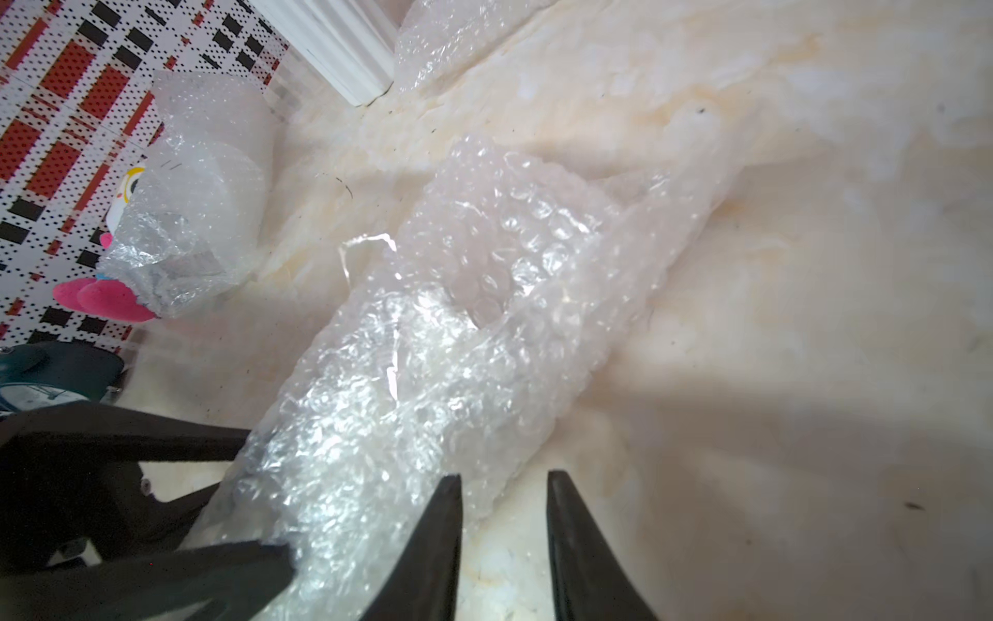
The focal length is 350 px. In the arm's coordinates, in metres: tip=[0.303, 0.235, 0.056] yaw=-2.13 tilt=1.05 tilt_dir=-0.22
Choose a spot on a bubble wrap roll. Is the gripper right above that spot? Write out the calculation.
Bubble wrap roll: pixel (450, 31)
Going straight down, the gripper lands at: (563, 505)
Offset right in the image ≈ -0.043 m
Offset up in the image ≈ 0.274 m
Image right, in the arm's axes = (cos(yaw), sin(yaw)) = (cos(-2.13), sin(-2.13)) = (-0.531, -0.848)
Image up, in the arm's axes = (-sin(yaw), cos(yaw)) = (0.848, -0.531)
Move = offset right × image right + offset up × image up = -0.043 × (-0.531, -0.848) + 0.274 × (0.848, -0.531) = (0.255, -0.109) m
Goal = tip + move = (0.303, 0.235) + (0.255, -0.109) = (0.558, 0.126) m
Distance to move = √(0.255² + (-0.109)²) = 0.277 m
Lined up (within 0.02 m)? 0.277 ≥ 0.02, so no
